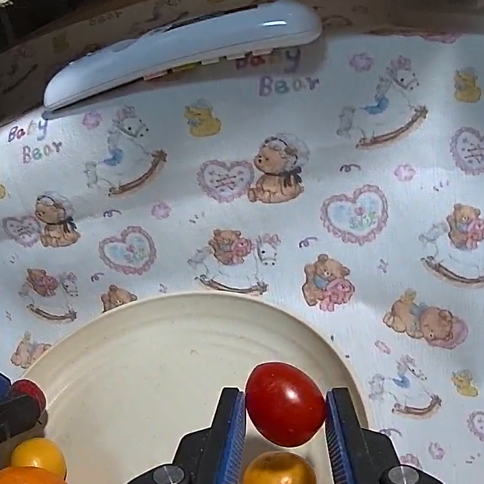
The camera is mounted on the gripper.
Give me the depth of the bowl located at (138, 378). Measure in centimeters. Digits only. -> 20.4
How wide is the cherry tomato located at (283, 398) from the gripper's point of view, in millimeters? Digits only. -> 27
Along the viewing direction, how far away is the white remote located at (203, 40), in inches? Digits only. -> 5.5
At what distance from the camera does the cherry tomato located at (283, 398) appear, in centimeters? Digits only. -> 11.7
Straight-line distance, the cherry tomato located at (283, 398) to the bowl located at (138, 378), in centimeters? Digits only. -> 11.9
